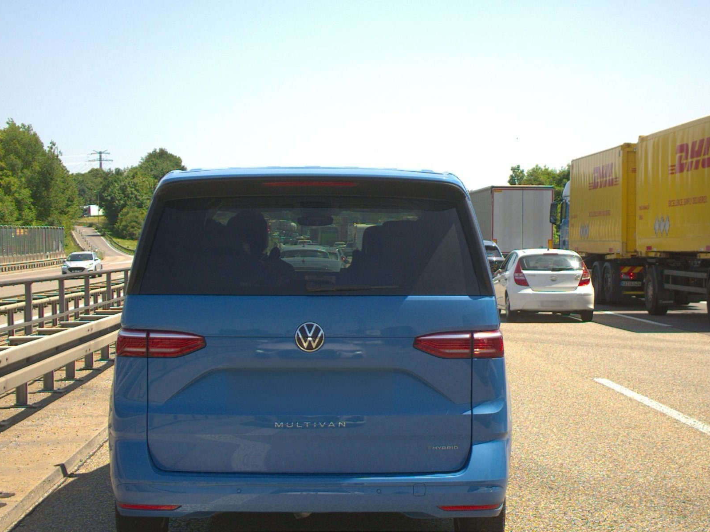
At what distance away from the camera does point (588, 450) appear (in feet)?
37.6

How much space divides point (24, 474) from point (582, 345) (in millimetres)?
15064

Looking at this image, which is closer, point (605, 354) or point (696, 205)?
point (605, 354)

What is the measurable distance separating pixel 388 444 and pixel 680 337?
19752 mm

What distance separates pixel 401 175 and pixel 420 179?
0.09 metres

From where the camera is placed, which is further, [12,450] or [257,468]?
[12,450]

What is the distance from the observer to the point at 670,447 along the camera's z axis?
11548 millimetres

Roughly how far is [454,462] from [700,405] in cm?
834

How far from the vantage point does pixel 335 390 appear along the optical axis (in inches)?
268

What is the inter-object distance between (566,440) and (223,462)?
5676 millimetres

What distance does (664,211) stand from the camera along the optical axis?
33.5 m

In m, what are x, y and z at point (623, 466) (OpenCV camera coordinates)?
(1.85, 1.37, 10.51)

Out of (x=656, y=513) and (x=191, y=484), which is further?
(x=656, y=513)

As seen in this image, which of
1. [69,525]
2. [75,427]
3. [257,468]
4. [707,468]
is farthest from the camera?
[75,427]

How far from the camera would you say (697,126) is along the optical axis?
30.7 metres

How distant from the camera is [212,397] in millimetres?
6738

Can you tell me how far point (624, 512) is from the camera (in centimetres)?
875

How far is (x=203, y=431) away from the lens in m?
6.69

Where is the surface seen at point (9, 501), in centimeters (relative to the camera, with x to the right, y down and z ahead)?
(-193, 131, 849)

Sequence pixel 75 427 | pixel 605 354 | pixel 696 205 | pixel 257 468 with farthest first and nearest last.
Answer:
pixel 696 205 → pixel 605 354 → pixel 75 427 → pixel 257 468

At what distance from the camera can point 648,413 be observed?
45.4ft

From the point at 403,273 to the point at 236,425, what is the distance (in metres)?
1.01

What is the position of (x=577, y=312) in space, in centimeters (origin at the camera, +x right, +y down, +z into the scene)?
(454, 94, 3101)
